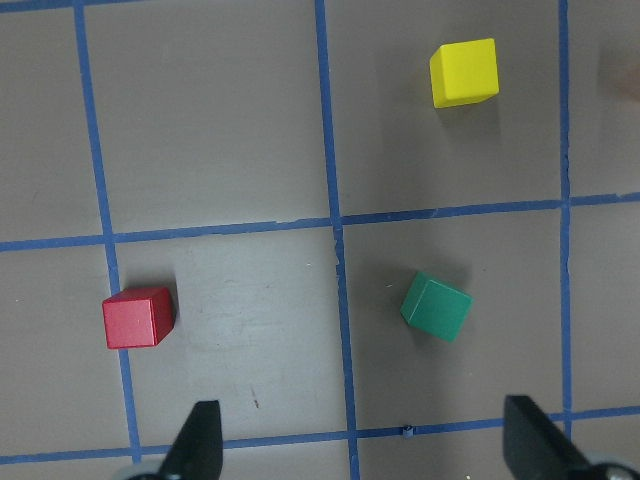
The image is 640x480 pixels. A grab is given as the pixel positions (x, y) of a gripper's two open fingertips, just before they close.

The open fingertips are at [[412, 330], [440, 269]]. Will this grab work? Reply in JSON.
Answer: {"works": true}

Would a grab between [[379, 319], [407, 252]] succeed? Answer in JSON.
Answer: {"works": false, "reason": "misses"}

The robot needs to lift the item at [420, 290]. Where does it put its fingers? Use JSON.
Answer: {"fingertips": [[420, 337], [451, 271]]}

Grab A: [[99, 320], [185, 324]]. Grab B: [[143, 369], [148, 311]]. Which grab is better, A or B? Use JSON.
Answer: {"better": "A", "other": "finger_hits_object"}

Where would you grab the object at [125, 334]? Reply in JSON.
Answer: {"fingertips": [[135, 271], [151, 356]]}

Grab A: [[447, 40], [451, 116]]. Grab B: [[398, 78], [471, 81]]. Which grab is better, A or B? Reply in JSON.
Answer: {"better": "A", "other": "finger_hits_object"}

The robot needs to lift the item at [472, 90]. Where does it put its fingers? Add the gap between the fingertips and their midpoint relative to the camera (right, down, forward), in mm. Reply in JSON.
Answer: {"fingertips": [[414, 71], [503, 83]], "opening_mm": 89, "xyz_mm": [132, -159, 449]}

